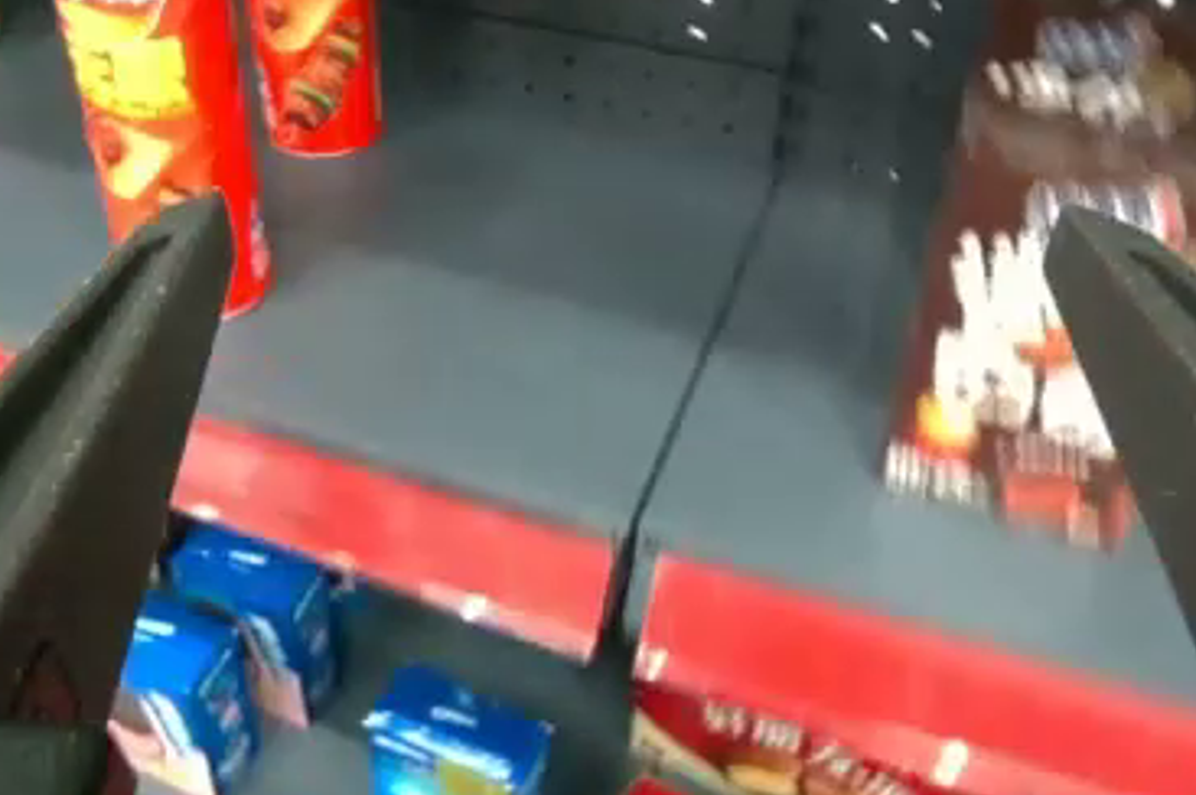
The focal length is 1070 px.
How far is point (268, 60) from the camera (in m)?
0.573
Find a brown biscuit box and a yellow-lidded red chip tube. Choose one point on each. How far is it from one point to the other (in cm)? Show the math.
Brown biscuit box: pixel (992, 324), depth ≈ 36.2 cm
Yellow-lidded red chip tube: pixel (138, 37), depth ≈ 39.7 cm
Difference in the image plane ≈ 32.2 cm
Depth difference = 39.7 − 36.2 = 3.5 cm
Straight-line distance = √(difference in the image plane² + depth difference²) = √(32.2² + 3.5²) = 32.4 cm
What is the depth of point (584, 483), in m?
0.409
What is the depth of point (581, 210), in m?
0.558
